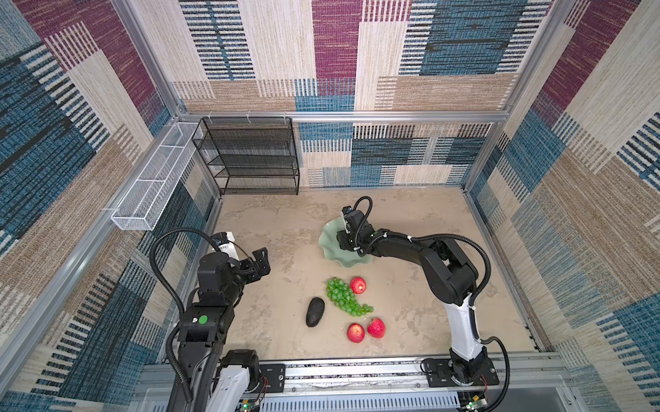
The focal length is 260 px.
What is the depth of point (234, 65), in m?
0.83
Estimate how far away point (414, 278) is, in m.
0.95
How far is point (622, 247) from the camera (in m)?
0.60
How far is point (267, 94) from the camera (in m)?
0.91
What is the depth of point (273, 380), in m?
0.74
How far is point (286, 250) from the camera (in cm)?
102.6
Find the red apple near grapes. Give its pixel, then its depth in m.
(358, 285), 0.880 m
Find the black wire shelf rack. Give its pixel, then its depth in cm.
(244, 156), 112.2 cm
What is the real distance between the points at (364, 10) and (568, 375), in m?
1.19
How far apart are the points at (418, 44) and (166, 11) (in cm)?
72.9
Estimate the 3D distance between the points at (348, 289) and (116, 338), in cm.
65.2
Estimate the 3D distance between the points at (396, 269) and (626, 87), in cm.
75.3
